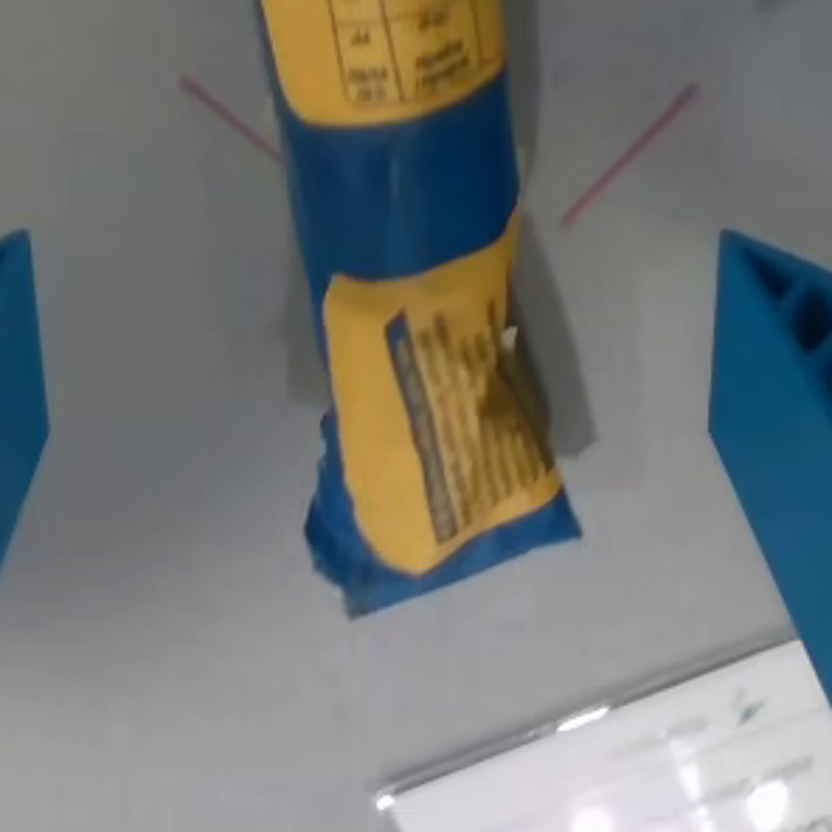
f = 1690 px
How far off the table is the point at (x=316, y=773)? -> ~0.0 cm
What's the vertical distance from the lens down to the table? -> ~24.3 cm
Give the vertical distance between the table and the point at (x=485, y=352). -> ~3.0 cm
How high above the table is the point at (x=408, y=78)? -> ~3.3 cm
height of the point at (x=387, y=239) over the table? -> ~3.2 cm
